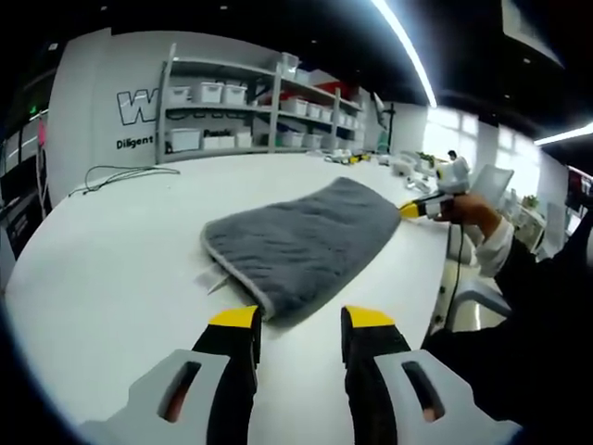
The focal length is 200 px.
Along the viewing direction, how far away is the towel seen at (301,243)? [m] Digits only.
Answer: 0.21
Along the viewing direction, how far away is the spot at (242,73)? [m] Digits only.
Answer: 2.07
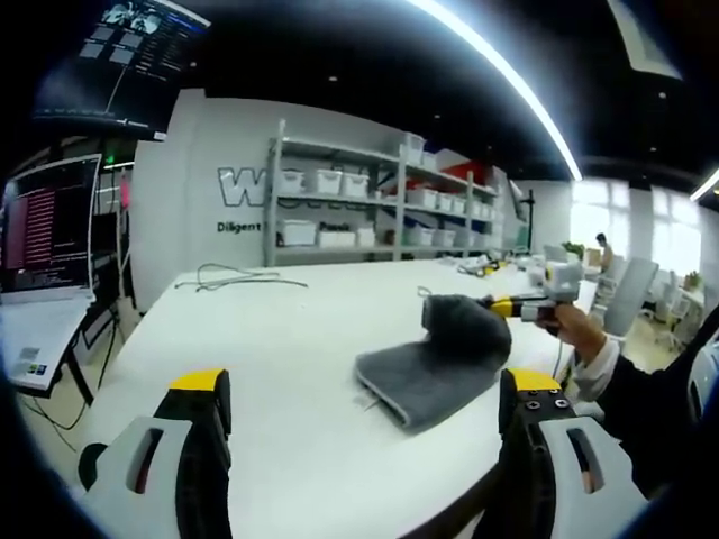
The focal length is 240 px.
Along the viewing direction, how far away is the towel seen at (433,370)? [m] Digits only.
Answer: 0.34
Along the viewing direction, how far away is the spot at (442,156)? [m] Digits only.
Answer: 4.16
